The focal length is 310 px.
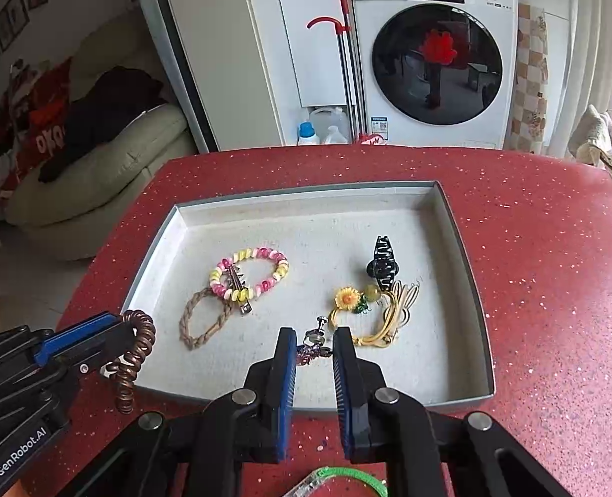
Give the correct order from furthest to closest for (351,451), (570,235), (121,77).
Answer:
1. (121,77)
2. (570,235)
3. (351,451)

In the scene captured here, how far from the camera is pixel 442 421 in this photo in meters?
0.07

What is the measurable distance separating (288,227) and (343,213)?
0.06 metres

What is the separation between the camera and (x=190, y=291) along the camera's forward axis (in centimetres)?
28.6

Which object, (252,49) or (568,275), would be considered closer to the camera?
(568,275)

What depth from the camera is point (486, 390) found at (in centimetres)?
15.1

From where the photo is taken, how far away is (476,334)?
183mm

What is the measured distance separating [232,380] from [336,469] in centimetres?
10.5

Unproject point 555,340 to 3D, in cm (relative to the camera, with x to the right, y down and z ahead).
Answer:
(20.6, 7.4, 18.3)

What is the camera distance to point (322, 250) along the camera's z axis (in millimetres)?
290

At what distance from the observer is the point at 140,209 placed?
422 mm

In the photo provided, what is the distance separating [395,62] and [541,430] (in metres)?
1.16

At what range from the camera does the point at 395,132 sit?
3.845 ft

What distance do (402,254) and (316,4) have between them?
107.9 cm

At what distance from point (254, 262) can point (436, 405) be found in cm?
20.8

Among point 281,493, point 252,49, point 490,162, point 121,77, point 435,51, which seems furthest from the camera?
point 121,77

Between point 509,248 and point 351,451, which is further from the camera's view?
point 509,248

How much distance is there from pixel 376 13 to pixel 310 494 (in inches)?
47.58

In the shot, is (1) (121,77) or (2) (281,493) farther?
(1) (121,77)

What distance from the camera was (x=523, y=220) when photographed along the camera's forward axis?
27.4cm

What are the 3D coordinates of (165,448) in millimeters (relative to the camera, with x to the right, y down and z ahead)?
(-36, 50, 60)

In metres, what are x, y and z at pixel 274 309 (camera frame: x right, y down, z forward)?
(-0.027, 0.051, 0.254)

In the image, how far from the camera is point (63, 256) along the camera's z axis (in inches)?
43.37
